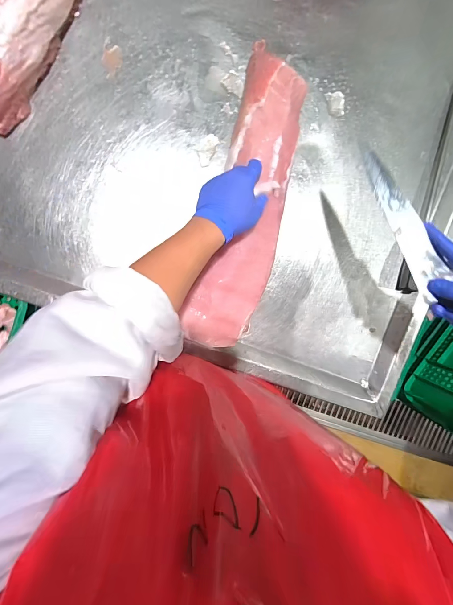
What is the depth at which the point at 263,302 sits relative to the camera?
54.9 cm

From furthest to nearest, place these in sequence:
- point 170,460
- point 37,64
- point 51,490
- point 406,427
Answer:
point 406,427, point 37,64, point 170,460, point 51,490

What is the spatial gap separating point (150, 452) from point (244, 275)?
0.314 m

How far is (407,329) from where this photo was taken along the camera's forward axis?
567 millimetres

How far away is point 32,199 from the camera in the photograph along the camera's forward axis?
0.502m

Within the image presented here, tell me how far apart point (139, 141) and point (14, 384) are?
459 millimetres

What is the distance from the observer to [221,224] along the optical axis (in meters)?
0.391

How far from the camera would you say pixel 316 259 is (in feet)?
1.836

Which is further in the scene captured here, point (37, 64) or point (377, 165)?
point (37, 64)

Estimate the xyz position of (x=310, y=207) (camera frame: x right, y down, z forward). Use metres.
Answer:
(0.161, -0.182, 0.555)

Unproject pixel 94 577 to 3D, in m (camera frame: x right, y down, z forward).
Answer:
(-0.068, 0.141, 0.149)

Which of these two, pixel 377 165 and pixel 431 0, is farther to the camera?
pixel 431 0

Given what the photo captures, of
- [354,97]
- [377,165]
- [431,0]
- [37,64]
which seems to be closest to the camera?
[377,165]

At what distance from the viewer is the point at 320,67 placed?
20.96 inches

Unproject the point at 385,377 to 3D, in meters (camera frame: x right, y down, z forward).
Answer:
(0.313, 0.147, 0.569)

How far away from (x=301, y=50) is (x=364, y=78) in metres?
0.128

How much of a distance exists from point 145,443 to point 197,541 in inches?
3.60

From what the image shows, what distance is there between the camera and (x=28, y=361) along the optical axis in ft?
0.746

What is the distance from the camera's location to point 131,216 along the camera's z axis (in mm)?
521

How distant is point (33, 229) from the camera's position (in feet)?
1.657

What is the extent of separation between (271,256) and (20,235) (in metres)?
0.436

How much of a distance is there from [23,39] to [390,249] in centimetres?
70.7

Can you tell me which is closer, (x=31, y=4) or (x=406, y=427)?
(x=31, y=4)
